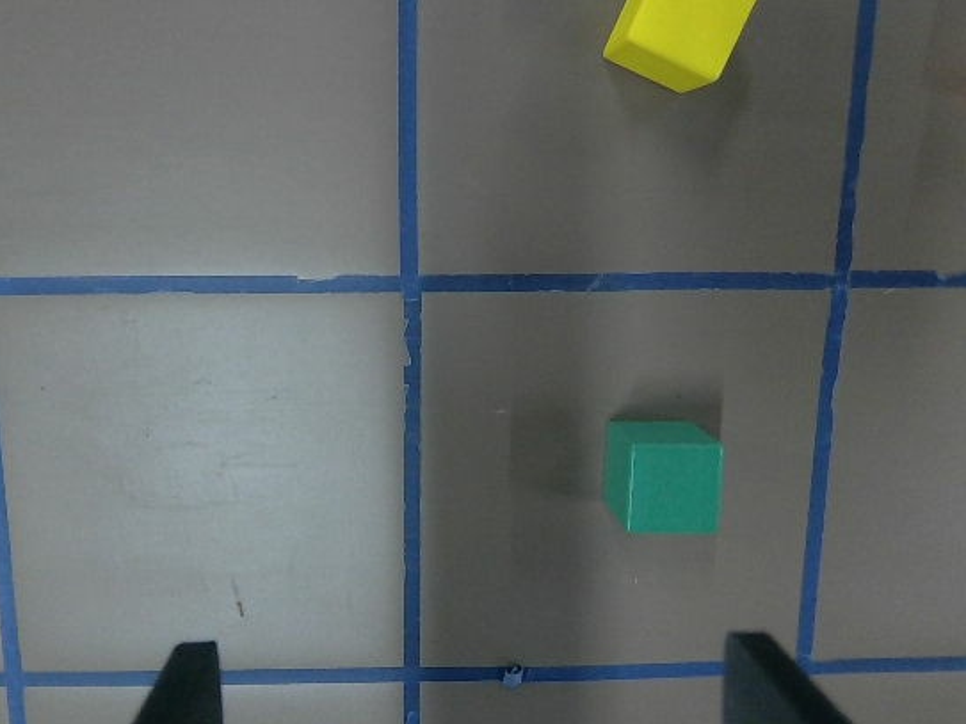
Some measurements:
I want to point straight at the yellow cube at pixel 687,8. In my camera view, up or down?
Answer:
up
Is the fingertip distance to the green cube at pixel 664,463 shorter than 50 cm? Write 1 for yes and 0 for no.
Answer:
1
Identify whether the yellow cube at pixel 687,8 is left or right of the gripper in the image.
Answer:
right
In this picture, how far from the camera is the yellow cube at pixel 687,8?
Answer:
roughly 38.5 cm
